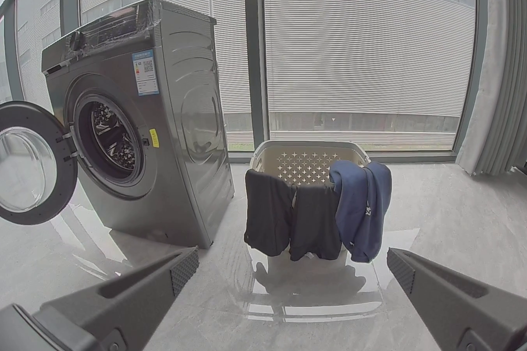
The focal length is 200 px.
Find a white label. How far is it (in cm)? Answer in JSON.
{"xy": [145, 70], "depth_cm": 41.4}
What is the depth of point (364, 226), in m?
0.536
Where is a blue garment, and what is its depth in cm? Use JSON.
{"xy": [363, 189], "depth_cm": 51.7}
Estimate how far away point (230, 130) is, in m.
1.318
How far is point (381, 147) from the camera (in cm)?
135.5
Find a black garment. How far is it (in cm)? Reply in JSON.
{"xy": [269, 195], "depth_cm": 55.3}
